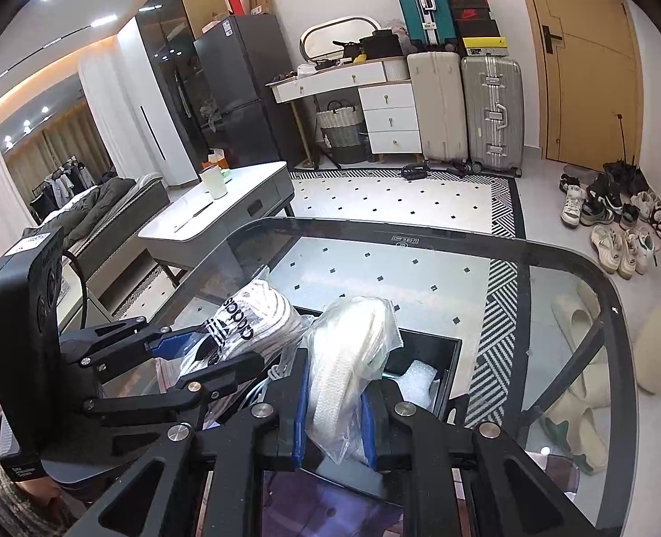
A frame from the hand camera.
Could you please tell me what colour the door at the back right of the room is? The door is a light brown or tan colour.
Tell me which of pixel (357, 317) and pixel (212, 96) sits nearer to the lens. Pixel (357, 317).
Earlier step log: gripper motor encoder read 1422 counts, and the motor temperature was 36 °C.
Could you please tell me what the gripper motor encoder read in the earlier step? The gripper motor encoder read 1422 counts.
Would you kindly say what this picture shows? The picture shows black gripper arms holding white items in clear plastic packaging over a glass-topped table in a furnished room.
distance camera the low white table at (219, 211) Approximately 93.0 centimetres.
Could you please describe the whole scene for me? In the foreground, black gripper arms hold plastic-wrapped white items above a glass table with a dark box beneath them. Behind it are a low white table, a bed or sofa with dark bedding, a dark refrigerator, and a white desk with a mirror. Suitcases stand beside the desk, and many shoes are on the floor near a door on the right.
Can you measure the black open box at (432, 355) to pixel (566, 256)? Approximately 30.2 centimetres.
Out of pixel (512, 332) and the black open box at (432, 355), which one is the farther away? Pixel (512, 332).
